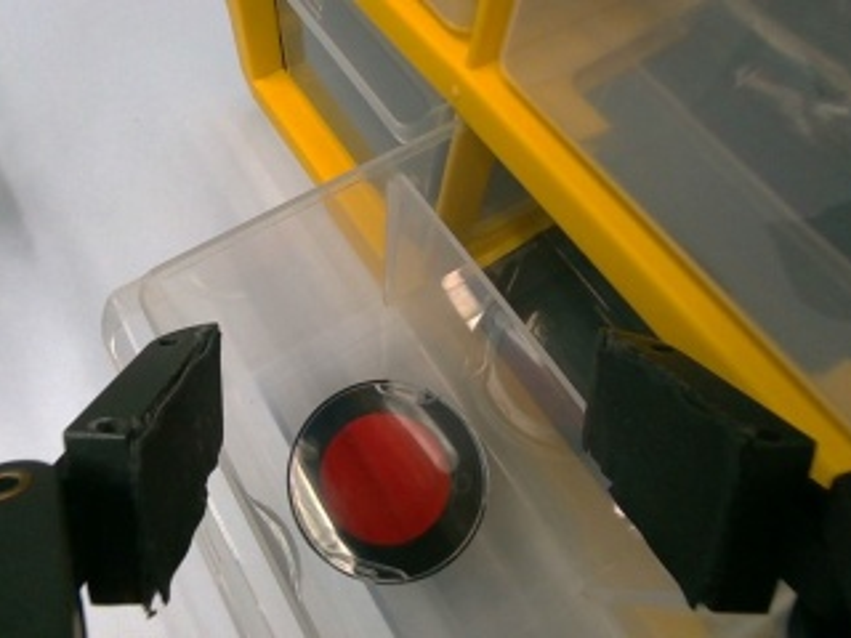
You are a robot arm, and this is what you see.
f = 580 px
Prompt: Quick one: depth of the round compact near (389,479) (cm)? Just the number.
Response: 17.9

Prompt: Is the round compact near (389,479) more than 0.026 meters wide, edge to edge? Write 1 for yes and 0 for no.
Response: 1

